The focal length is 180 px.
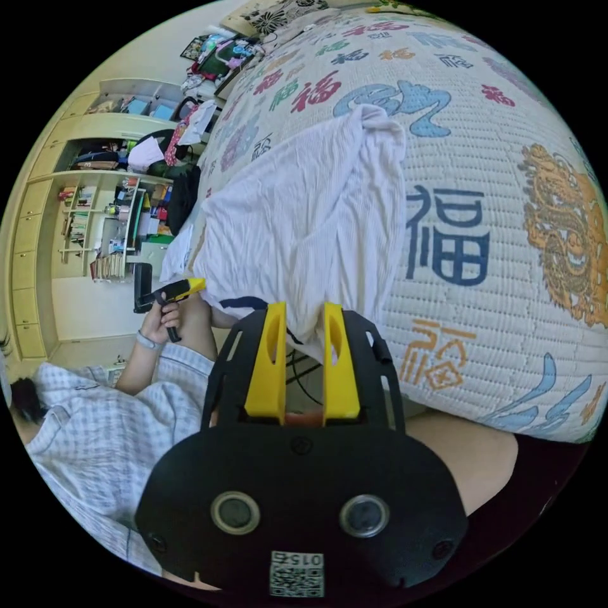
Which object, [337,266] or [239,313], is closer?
[337,266]

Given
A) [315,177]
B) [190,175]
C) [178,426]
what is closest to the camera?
[315,177]

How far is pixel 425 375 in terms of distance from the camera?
0.410 feet

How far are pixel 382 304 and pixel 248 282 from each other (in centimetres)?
20.1

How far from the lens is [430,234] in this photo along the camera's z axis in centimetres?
11.3

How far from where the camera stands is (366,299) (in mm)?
150

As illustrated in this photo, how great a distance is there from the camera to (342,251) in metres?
0.16

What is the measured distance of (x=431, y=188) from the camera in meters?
0.10

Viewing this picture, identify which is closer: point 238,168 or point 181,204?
point 238,168

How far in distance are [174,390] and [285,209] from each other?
0.39m

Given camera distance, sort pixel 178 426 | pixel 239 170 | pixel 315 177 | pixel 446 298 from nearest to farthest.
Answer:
pixel 446 298 → pixel 315 177 → pixel 178 426 → pixel 239 170

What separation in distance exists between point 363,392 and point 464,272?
0.384ft

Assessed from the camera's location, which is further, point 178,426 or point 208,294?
point 208,294

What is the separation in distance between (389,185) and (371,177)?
0.02 metres

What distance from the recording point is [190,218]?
0.54 meters

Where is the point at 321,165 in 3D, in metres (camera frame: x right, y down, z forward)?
(0.019, -0.169, 0.170)

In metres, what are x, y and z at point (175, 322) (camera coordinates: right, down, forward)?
(-0.300, 0.028, 0.347)

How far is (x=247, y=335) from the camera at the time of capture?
3.54 inches

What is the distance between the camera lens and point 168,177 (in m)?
1.35

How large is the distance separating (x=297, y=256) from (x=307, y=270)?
0.02 meters

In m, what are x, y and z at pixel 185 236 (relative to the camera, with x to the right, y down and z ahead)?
(-0.431, -0.262, 0.525)

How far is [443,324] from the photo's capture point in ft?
0.36

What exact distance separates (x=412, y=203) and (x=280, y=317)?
0.14 meters
